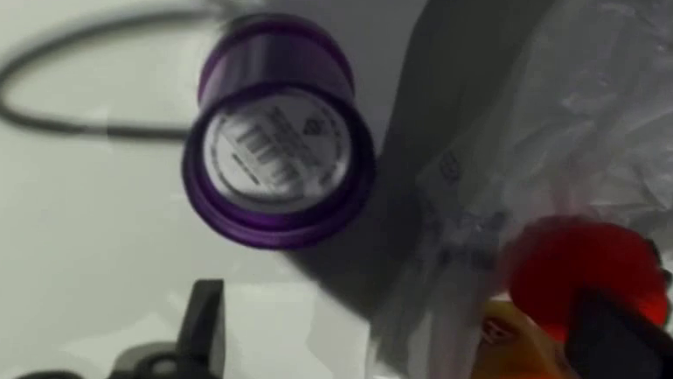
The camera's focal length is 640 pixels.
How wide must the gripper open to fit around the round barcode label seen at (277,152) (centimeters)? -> 3.5 cm
